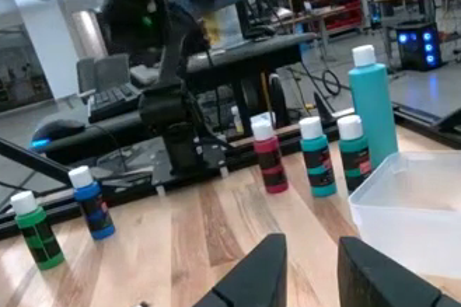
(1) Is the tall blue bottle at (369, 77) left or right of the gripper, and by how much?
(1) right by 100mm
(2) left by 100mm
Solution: (1)
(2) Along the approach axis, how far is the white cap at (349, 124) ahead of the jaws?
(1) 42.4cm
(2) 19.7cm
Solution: (1)
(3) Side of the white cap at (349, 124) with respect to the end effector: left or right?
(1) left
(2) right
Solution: (2)
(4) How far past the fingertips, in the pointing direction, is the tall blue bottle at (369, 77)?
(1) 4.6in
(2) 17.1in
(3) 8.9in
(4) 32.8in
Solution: (2)
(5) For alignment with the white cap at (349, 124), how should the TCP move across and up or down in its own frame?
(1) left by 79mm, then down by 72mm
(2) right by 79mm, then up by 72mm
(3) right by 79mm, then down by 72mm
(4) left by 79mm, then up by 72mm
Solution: (3)
